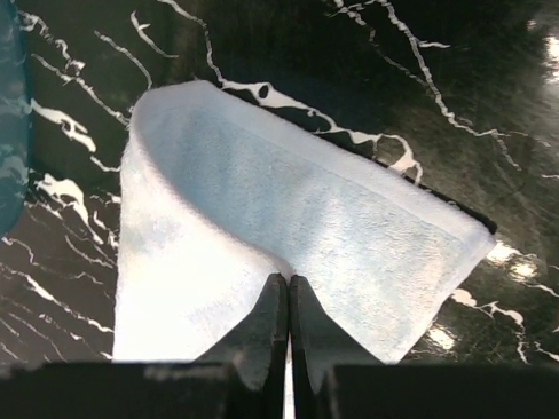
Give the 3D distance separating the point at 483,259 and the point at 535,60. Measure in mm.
approx. 90 mm
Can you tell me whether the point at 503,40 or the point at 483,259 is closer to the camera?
the point at 503,40
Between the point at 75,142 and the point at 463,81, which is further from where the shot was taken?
the point at 75,142
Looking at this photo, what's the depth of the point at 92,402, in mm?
approx. 33 mm
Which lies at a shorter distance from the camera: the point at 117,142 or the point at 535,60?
the point at 535,60
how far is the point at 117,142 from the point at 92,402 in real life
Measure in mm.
approx. 241 mm
